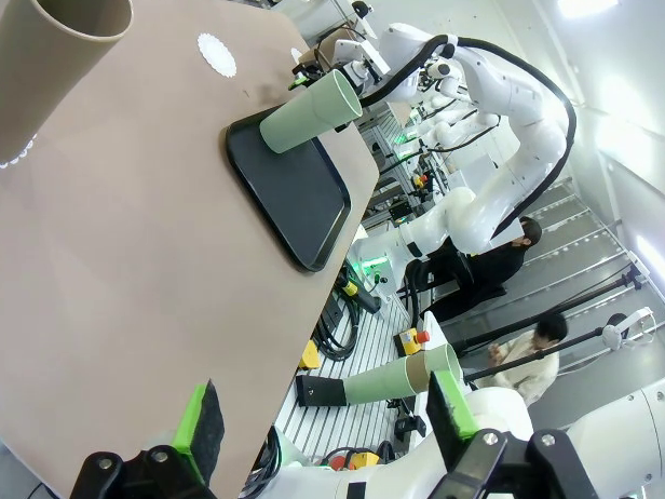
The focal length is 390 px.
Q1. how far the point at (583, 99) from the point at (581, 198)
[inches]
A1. 60.9 inches

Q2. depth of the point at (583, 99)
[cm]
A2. 352.5 centimeters

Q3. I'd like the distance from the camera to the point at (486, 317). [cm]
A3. 409.7 centimeters

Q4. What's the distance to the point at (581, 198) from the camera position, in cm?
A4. 457.0 centimeters

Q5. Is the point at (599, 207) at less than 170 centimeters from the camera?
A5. No

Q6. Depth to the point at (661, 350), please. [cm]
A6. 237.6 centimeters

